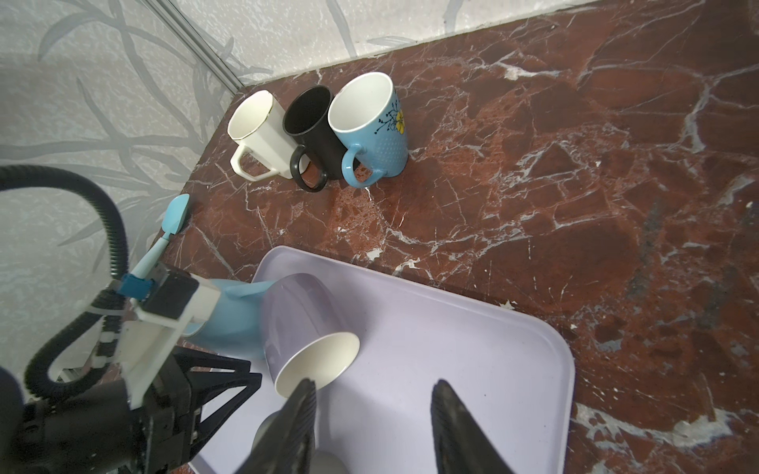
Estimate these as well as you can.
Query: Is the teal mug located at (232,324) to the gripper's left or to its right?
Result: left
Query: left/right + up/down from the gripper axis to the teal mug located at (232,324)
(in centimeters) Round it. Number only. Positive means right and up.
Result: -14, -11
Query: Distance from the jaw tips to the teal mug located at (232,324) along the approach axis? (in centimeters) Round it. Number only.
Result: 15
